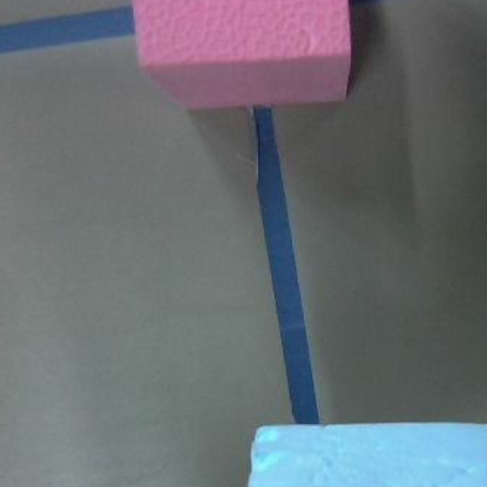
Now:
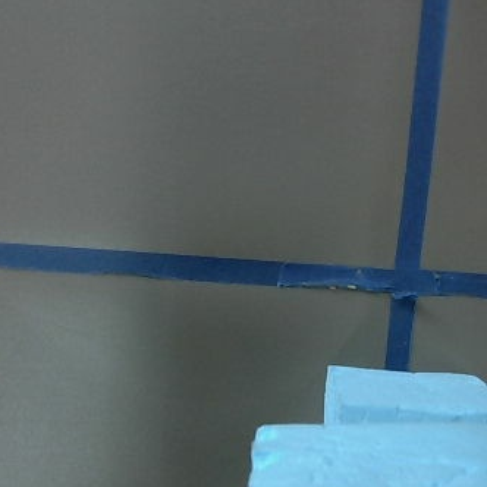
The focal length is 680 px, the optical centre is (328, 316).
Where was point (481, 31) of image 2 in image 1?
out of view
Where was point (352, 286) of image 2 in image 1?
out of view
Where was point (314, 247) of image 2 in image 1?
out of view
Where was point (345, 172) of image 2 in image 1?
out of view
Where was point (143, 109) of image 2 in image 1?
out of view
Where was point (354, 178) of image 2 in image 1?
out of view
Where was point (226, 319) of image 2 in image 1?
out of view
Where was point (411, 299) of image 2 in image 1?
out of view
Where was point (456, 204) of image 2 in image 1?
out of view
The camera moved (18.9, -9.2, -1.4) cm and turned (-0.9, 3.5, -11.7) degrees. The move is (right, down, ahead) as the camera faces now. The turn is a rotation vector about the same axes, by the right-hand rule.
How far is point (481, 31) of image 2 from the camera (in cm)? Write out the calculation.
In image 1: out of view, so can't triangulate
Depth ≈ 25.9 cm
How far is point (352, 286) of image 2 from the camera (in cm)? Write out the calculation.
In image 1: out of view, so can't triangulate
Depth ≈ 26.8 cm
